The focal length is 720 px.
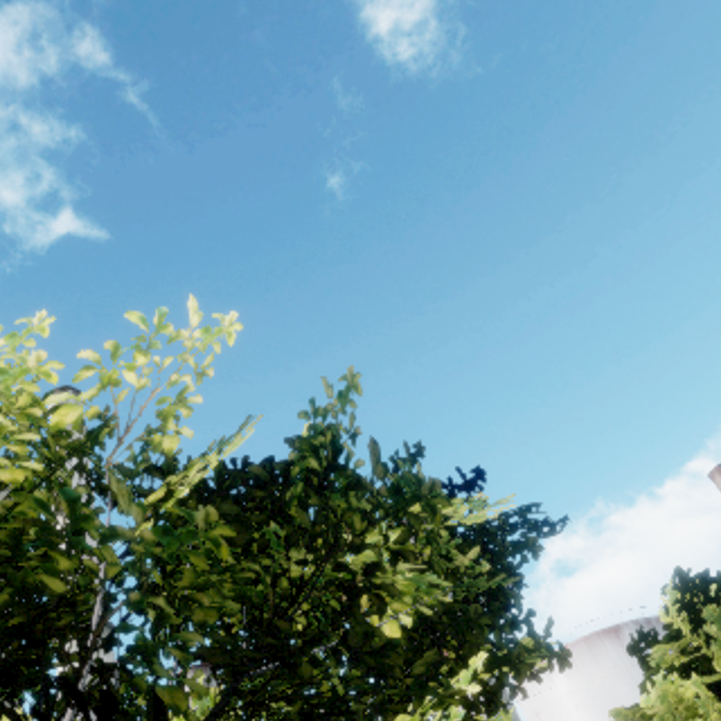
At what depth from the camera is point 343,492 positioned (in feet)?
19.0

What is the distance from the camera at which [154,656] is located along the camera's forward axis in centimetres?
432

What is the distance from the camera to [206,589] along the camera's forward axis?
5230 mm

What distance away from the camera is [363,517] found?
209 inches

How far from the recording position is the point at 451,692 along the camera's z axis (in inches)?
198

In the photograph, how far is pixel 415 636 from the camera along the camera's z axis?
387 inches
